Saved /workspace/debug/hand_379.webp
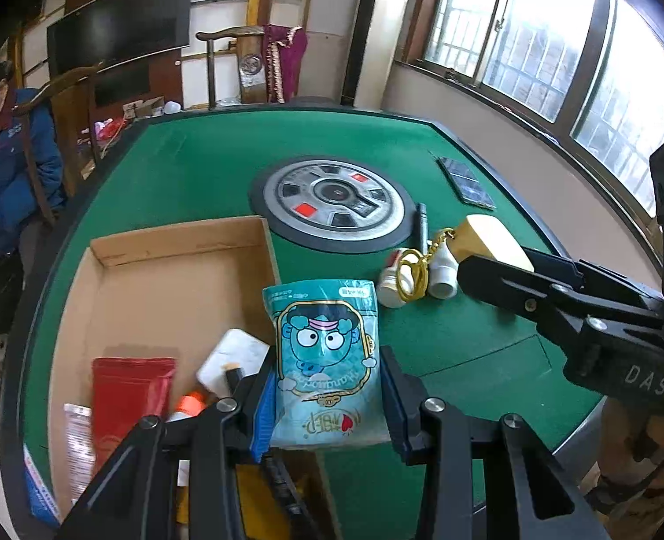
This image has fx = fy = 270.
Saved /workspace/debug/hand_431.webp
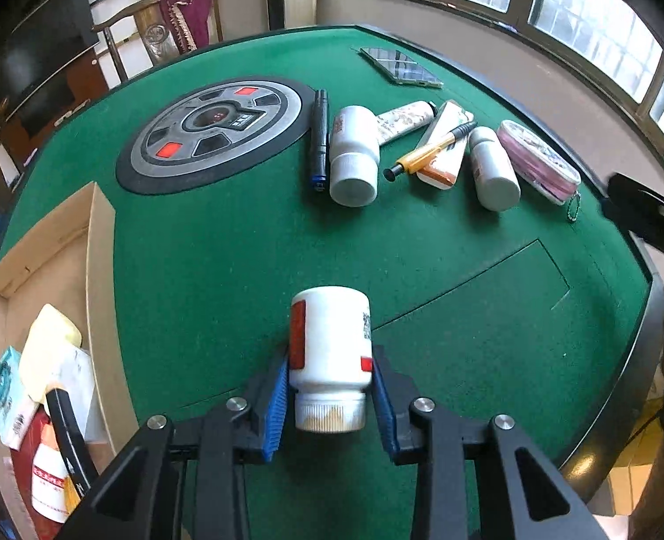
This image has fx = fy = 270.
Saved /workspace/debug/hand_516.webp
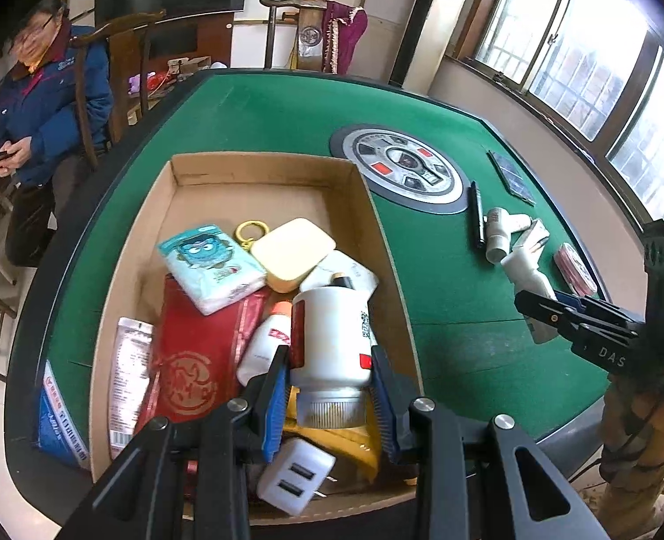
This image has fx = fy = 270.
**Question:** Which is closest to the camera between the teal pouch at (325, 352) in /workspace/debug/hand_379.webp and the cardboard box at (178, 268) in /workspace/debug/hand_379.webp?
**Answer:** teal pouch

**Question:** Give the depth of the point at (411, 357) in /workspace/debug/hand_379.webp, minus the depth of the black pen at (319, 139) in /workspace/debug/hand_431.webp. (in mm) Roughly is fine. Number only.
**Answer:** 34

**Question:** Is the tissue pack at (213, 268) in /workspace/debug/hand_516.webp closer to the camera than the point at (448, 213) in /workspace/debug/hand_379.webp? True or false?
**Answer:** true

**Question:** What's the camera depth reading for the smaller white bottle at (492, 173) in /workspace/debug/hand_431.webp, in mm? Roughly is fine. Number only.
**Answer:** 156

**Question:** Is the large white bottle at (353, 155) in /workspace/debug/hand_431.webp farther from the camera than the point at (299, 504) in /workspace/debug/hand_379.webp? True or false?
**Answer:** true

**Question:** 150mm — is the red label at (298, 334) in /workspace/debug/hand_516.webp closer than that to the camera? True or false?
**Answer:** true

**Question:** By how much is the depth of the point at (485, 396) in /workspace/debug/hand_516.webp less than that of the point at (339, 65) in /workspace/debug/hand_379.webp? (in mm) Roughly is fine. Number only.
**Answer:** 1475

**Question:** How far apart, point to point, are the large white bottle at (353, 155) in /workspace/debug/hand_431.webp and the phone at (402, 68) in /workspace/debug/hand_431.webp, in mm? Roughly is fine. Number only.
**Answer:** 281

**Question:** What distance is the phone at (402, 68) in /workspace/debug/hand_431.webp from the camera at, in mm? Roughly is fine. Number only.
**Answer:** 301

